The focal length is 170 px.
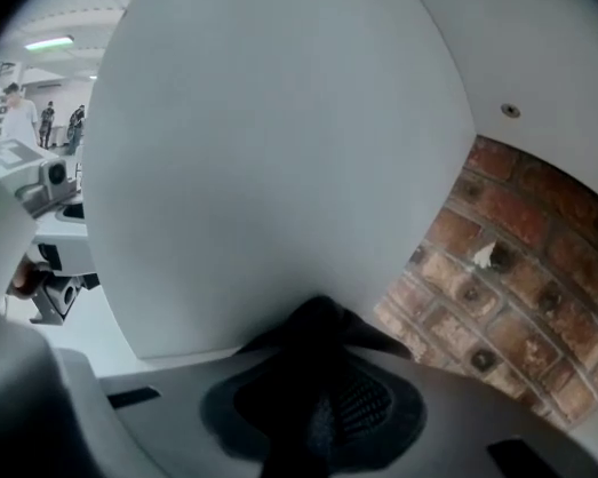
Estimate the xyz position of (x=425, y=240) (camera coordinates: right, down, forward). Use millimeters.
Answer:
(186, -1, 214)

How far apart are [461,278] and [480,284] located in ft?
0.089

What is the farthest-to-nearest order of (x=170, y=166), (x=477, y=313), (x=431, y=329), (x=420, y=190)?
(x=431, y=329) > (x=477, y=313) > (x=420, y=190) > (x=170, y=166)

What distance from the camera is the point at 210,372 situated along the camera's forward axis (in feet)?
0.178

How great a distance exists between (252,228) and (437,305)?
25.8 centimetres

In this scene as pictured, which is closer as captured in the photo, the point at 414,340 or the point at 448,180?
the point at 448,180

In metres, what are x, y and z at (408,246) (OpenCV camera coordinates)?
(0.111, 0.006, 0.154)

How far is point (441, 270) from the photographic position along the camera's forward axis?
189mm

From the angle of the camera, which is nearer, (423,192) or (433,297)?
(423,192)

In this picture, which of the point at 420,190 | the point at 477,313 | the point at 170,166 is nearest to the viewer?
the point at 170,166

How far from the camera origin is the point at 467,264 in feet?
0.525

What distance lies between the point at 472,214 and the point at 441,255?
71mm

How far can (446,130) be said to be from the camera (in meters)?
0.088

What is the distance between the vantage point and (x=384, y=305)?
257 mm

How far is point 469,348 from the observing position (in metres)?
0.134

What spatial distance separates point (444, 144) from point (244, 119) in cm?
13.6

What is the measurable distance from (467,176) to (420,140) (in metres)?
0.175

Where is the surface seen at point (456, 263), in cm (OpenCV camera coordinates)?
(20.9, 2.9, 17.2)

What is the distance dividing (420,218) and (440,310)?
6.05 inches

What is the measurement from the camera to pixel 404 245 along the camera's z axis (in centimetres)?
14.6

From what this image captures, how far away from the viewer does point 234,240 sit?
0.306ft

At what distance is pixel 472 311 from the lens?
0.143m

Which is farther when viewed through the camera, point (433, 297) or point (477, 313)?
point (433, 297)
